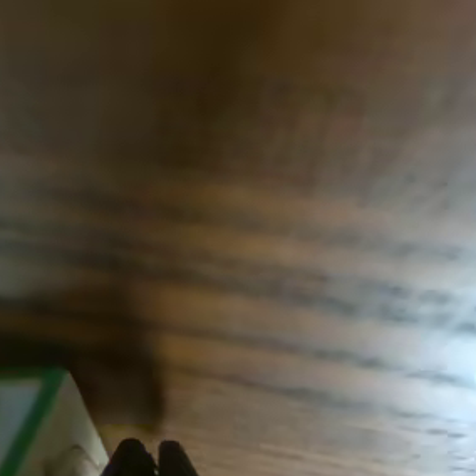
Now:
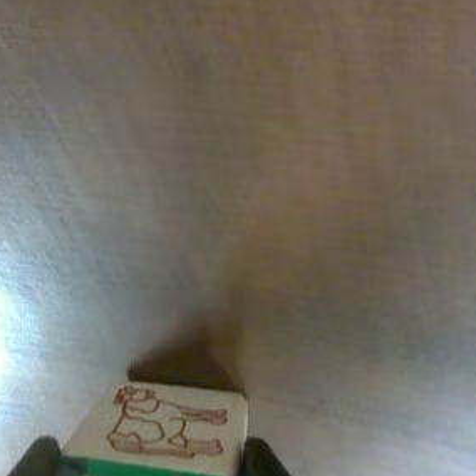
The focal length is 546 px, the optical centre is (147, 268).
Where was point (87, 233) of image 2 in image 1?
out of view
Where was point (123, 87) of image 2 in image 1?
out of view
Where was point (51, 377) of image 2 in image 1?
out of view
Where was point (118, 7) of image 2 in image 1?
out of view
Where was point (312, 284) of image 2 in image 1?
out of view
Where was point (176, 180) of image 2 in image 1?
out of view
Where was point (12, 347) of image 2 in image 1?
out of view
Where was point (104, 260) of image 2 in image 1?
out of view
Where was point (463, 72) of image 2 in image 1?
out of view
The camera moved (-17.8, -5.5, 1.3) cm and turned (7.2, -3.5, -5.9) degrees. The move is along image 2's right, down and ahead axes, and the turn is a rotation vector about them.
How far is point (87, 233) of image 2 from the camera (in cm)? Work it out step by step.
In image 1: out of view, so can't triangulate
Depth by eye ≈ 10.7 cm
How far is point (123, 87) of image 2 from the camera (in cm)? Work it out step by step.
In image 1: out of view, so can't triangulate
Depth by eye ≈ 9.3 cm
